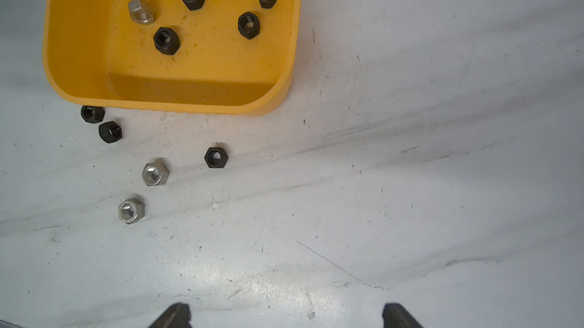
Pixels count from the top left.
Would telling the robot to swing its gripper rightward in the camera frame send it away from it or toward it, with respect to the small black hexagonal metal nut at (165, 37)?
away from it

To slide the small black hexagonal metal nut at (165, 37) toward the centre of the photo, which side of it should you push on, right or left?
left

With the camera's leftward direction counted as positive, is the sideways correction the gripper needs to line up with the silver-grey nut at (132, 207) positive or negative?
positive

